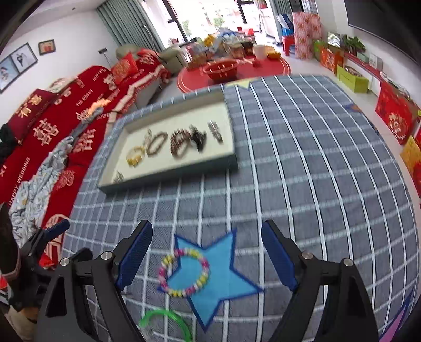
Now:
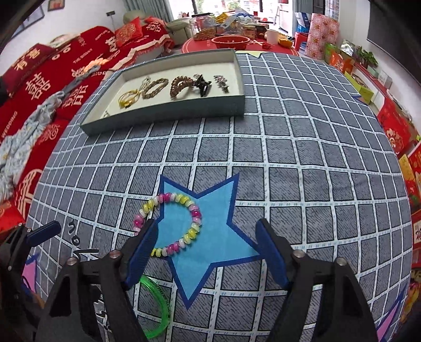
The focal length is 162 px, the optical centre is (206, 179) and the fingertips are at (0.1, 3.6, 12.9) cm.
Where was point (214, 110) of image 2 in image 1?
[211, 167]
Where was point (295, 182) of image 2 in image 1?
[286, 226]
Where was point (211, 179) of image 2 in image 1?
[214, 234]
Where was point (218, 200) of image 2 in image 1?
[221, 251]
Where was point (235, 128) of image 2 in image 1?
[231, 182]
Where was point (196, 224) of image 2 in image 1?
[206, 271]
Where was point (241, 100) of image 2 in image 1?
[234, 157]
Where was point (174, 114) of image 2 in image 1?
[177, 174]
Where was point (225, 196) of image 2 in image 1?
[226, 247]
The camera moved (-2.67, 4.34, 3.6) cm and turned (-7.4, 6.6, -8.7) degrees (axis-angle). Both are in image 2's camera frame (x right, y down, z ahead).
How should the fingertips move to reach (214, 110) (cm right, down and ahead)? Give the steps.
Match in image 1: (211, 167)
Lens distortion: too large to triangulate
Estimated depth: about 20.1 cm
Right of the camera: about 1.1 cm
Down from the camera: about -9.2 cm
Offset = (right, down, depth) - fingertips = (1.1, -9.2, 20.1) - (0.1, 3.6, 12.9) = (1.0, -12.8, 7.2) cm
Between the fingers? no
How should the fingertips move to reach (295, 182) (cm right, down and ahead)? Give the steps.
Match in image 1: (286, 226)
Lens distortion: large, but it has little effect on this depth
Corrected for the turn = (286, 226) rotated by (7.4, -6.6, 8.7) degrees = (256, 212)
Shift in x = 256 - 295 = -39 px
Pixels from centre = 256 - 206 = 50 px
Depth = (focal length * move right - pixels from centre * move ahead) / shift = (162 * (-2.67) - 50 * 3.6) / (-39) = (-432.54 - 180) / (-39) = -612.54 / (-39) = 15.7 cm
Right of the camera: about 9.7 cm
Down from the camera: about 0.3 cm
Offset = (right, down, depth) - fingertips = (9.7, 0.3, 15.7) - (0.1, 3.6, 12.9) = (9.6, -3.3, 2.8) cm
Between the fingers? no
